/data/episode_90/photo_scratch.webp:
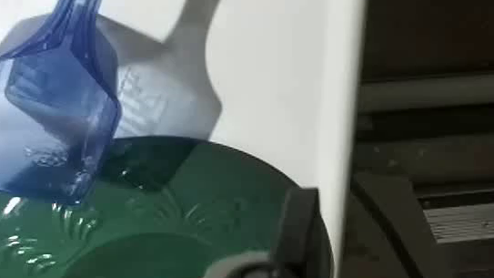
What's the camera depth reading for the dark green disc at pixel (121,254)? approx. 18.2 inches
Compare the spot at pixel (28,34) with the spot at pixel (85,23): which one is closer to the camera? the spot at pixel (85,23)
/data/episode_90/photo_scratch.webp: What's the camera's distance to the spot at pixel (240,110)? approx. 16.9 inches
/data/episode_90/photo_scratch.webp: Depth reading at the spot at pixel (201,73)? approx. 16.3 inches
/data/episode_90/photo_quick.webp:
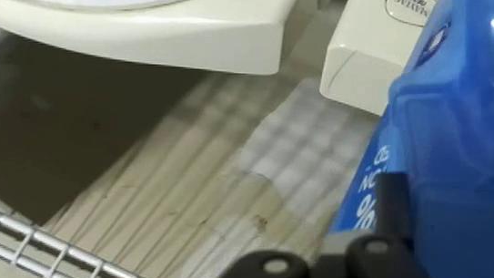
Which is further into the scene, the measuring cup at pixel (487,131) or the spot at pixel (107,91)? the spot at pixel (107,91)
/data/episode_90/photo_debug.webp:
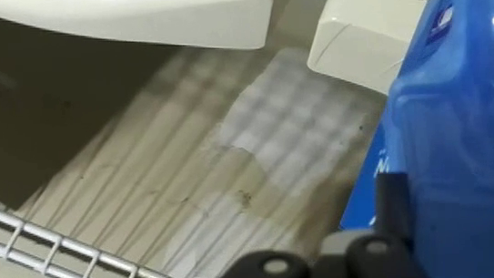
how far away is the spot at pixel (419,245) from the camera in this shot approx. 6.0 inches
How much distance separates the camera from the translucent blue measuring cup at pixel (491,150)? approx. 6.4 inches
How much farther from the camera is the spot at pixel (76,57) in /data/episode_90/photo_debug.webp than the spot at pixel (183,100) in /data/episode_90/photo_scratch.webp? 15.8 inches
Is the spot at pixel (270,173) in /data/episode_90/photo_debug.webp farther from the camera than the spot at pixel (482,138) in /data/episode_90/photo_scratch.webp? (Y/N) N
